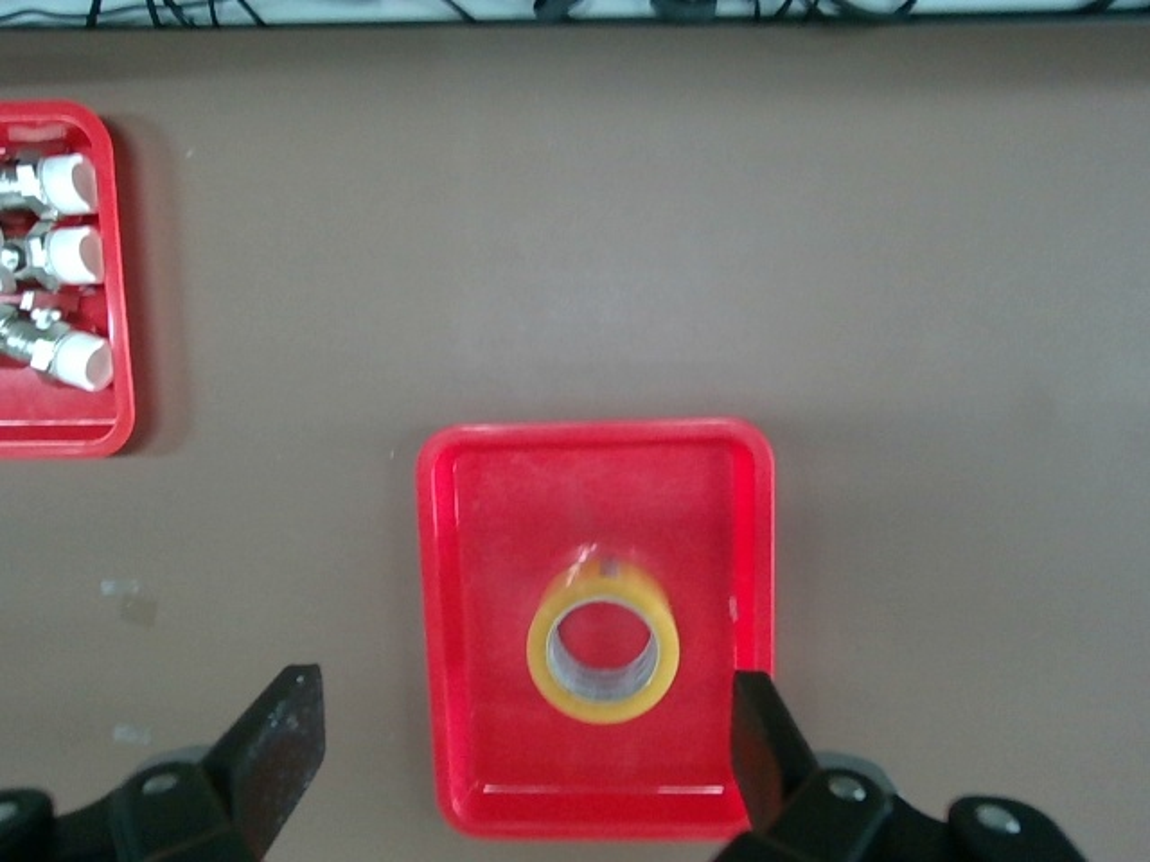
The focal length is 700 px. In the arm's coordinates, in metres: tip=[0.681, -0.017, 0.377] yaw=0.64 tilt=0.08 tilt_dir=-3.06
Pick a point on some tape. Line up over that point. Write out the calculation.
Tape: pixel (597, 695)
Spot straight below the gripper: (592, 472)
Offset right in the picture ≈ 0.004 m
Offset up in the picture ≈ -0.166 m
Picture right, in the arm's axes = (cos(yaw), sin(yaw)) = (cos(0.64), sin(0.64)) = (0.802, 0.597)
Picture up, in the arm's axes = (-sin(yaw), cos(yaw)) = (-0.597, 0.802)
Move = offset right · picture right + offset up · picture up = 0.004 · (0.802, 0.597) + (-0.166) · (-0.597, 0.802) = (0.102, -0.131) m
Target = tip + move = (0.681, -0.017) + (0.102, -0.131) = (0.783, -0.148) m
Length of the move = √(0.102² + (-0.131)²) = 0.166 m
Already lined up (within 0.02 m)? 0.166 ≥ 0.02, so no
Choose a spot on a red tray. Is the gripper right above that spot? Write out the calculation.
Red tray: pixel (672, 494)
Spot straight below the gripper: (592, 472)
Offset right in the picture ≈ 0.063 m
Offset up in the picture ≈ -0.018 m
Picture right, in the arm's axes = (cos(yaw), sin(yaw)) = (cos(0.64), sin(0.64)) = (0.802, 0.597)
Picture up, in the arm's axes = (-sin(yaw), cos(yaw)) = (-0.597, 0.802)
Move = offset right · picture right + offset up · picture up = 0.063 · (0.802, 0.597) + (-0.018) · (-0.597, 0.802) = (0.061, 0.023) m
Target = tip + move = (0.681, -0.017) + (0.061, 0.023) = (0.742, 0.006) m
Length of the move = √(0.061² + 0.023²) = 0.065 m
Lined up (within 0.02 m)? 0.065 ≥ 0.02, so no
